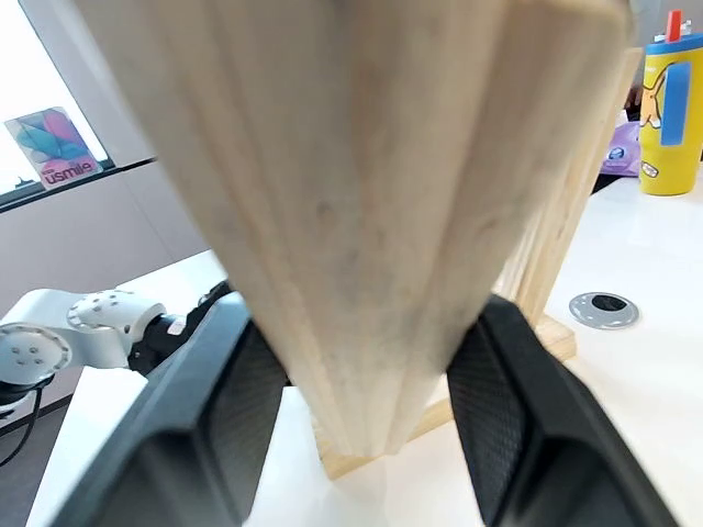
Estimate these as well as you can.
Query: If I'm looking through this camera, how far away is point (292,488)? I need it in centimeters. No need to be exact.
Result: About 26 cm
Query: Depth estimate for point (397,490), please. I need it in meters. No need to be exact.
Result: About 0.24 m
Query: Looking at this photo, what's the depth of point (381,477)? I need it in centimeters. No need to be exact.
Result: About 25 cm
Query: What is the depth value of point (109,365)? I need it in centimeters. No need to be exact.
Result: About 28 cm
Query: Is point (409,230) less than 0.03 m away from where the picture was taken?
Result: No
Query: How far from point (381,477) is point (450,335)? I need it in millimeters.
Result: About 228 mm
